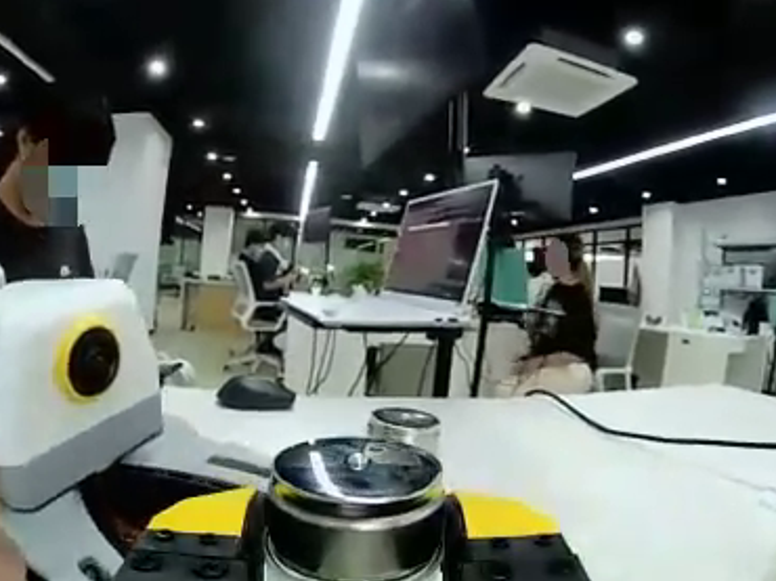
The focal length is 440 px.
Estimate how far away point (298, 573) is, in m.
0.09
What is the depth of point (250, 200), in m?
5.66
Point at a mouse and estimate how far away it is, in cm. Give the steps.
Pixel: (244, 391)
Edge pixels: (219, 393), (294, 393)
Size in the image = 294 - 219 = 75 px
Real size ~ 9.7 cm
Depth = focal length * real size / size in the image = 440 * 9.7 / 75 = 56.9 cm
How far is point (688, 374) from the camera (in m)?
2.61
